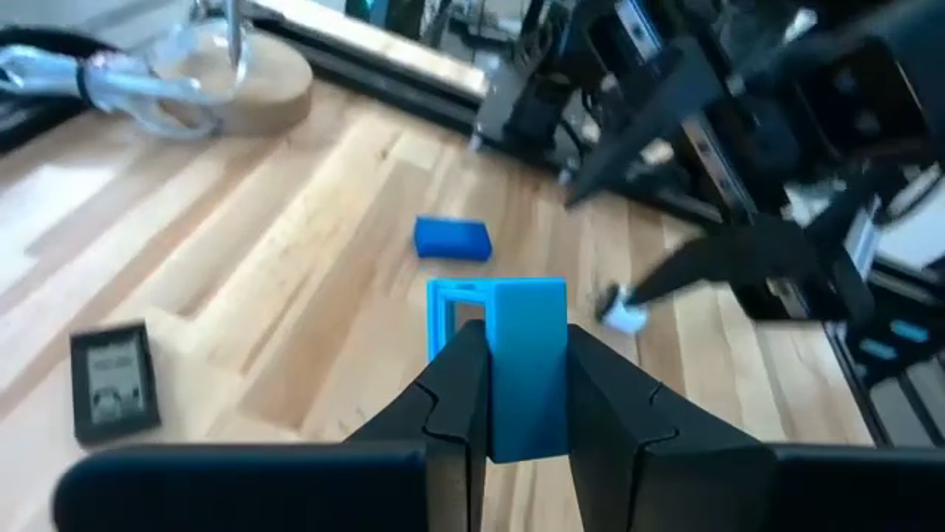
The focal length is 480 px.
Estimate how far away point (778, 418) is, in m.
0.398
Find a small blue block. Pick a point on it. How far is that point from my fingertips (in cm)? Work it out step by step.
Where the fingertips would meet: pixel (520, 353), depth ≈ 11.0 cm
Small blue block: pixel (448, 238), depth ≈ 40.4 cm
Ahead = object depth - fingertip depth = 40.4 - 11.0 = 29.4 cm
Right of the fingertips ≈ -3.3 cm
Down from the fingertips ≈ -4.5 cm
Total distance = sqrt(ahead^2 + right^2 + down^2) = sqrt(29.4^2 + (-3.3)^2 + (-4.5)^2) = 29.9 cm
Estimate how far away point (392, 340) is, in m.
0.338
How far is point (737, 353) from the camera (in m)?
0.439
